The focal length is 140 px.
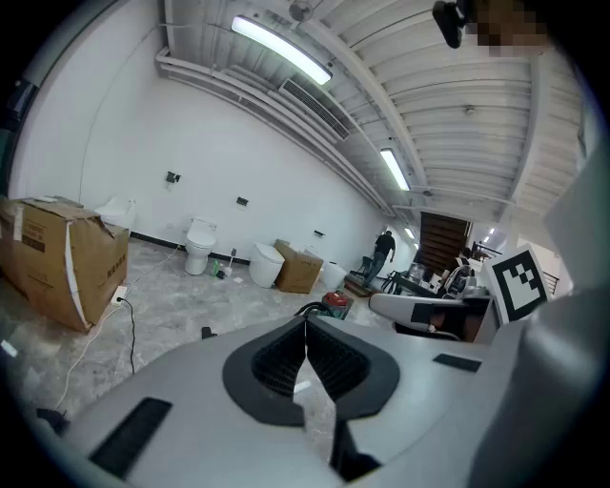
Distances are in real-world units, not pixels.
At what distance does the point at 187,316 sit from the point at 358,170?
409.3cm

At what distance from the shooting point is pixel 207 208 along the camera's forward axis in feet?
6.421

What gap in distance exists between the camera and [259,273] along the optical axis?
1993 mm

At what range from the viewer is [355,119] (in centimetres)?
175.3

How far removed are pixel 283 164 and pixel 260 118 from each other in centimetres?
87.9

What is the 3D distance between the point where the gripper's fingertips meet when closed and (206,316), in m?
1.361

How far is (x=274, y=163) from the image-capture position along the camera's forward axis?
228.2cm

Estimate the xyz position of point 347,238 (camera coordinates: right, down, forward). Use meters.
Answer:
(1.225, -0.230, 3.902)

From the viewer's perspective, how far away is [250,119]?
181.0cm

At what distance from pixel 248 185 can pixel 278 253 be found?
123.6 centimetres

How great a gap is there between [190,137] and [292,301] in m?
2.831

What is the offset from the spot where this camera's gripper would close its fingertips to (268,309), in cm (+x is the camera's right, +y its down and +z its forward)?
(-41.0, 66.3, 144.5)

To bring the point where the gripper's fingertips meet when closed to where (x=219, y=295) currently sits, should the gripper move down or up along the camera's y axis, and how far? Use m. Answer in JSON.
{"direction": "down", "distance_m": 0.480}

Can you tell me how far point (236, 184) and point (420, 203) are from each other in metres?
4.251

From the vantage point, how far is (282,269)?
2.237 m

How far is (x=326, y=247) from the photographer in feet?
11.683

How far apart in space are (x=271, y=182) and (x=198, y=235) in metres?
1.481

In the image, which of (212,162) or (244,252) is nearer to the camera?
(212,162)

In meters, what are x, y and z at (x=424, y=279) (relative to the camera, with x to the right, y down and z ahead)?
(3.665, 0.991, 3.546)

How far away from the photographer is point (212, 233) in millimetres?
1844

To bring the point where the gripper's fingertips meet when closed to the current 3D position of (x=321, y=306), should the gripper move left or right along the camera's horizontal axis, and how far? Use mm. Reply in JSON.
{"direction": "right", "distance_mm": 193}

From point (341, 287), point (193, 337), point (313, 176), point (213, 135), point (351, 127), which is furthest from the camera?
point (341, 287)

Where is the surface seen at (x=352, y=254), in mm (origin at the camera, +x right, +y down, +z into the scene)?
(1489, 243, 4258)

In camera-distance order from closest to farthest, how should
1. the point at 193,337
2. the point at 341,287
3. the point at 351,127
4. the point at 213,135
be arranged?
the point at 193,337
the point at 213,135
the point at 351,127
the point at 341,287

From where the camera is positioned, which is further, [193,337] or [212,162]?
[212,162]

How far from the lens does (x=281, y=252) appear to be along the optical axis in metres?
2.382

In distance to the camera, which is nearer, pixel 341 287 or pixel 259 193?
pixel 259 193
